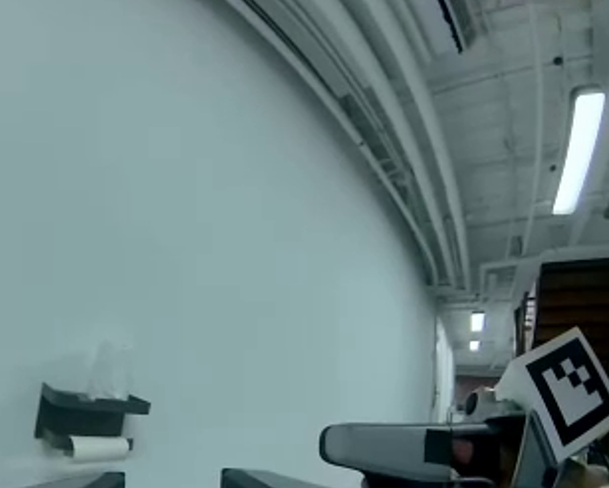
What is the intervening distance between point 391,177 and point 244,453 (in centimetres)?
225.0

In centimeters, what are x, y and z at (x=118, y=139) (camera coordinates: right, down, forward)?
(-39.7, -26.2, 59.7)

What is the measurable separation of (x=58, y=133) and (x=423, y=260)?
4138mm

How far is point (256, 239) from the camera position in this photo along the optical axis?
0.97 metres

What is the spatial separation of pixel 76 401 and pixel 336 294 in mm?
1232

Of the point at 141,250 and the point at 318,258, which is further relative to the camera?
the point at 318,258

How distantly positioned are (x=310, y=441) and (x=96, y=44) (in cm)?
148.0

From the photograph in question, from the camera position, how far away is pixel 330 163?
175.5cm

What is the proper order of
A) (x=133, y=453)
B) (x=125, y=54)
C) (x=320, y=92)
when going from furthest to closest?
(x=320, y=92) → (x=125, y=54) → (x=133, y=453)

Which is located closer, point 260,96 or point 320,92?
point 260,96

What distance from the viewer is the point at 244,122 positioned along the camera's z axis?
3.582 ft

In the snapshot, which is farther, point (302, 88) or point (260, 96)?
point (302, 88)

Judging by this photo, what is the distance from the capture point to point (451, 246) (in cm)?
339.4

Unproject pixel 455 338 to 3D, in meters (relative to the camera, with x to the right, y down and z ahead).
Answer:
(3.270, 1.801, 6.380)

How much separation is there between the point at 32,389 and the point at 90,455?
15.7cm

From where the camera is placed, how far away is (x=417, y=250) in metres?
3.92

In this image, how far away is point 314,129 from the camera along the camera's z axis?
5.507 feet

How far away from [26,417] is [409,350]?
3036 mm

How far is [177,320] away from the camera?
62.3 cm

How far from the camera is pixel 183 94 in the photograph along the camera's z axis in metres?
0.84

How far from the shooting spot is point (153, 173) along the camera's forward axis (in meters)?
0.67

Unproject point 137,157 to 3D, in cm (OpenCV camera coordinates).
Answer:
(-36.8, -22.2, 63.4)

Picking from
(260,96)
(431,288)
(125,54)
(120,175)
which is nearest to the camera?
(120,175)
